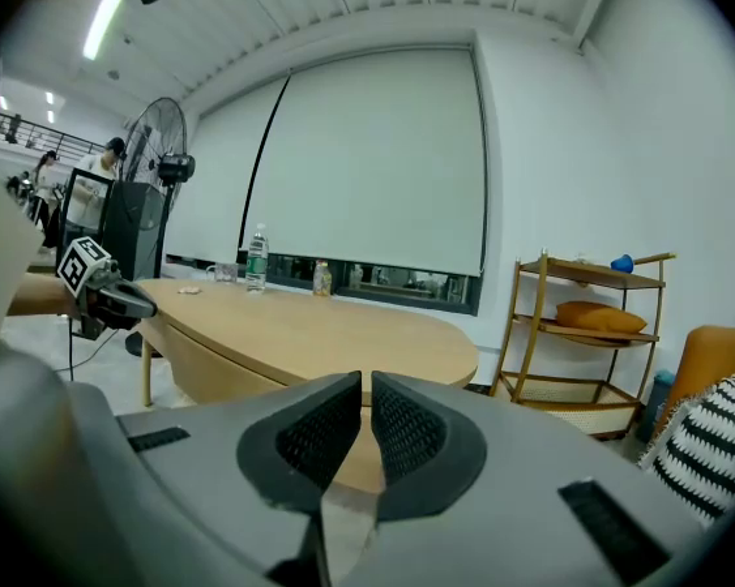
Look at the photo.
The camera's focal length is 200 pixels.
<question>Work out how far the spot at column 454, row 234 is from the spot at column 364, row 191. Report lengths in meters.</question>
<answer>0.614</answer>
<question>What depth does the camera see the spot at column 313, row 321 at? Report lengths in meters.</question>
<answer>0.386</answer>
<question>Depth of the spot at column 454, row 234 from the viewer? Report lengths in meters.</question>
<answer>1.034</answer>
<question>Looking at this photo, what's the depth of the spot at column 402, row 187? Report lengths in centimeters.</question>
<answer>109.0</answer>
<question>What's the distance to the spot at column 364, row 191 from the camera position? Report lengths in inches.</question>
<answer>45.4</answer>
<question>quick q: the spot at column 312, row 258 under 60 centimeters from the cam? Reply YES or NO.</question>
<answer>NO</answer>
